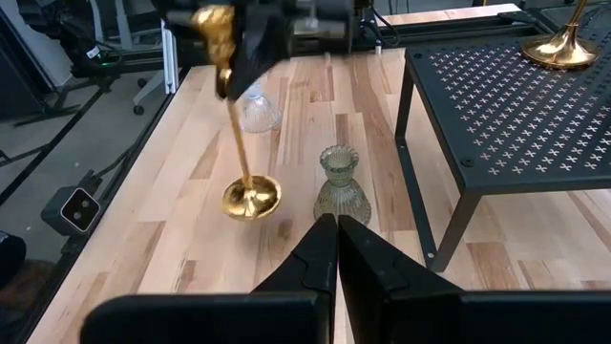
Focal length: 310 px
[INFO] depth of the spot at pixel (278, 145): 0.47m.
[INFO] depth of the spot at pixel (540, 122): 0.25m.
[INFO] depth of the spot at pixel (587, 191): 0.36m.
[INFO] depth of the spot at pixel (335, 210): 0.35m.
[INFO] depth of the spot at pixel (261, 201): 0.33m.
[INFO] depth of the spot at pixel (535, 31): 0.61m.
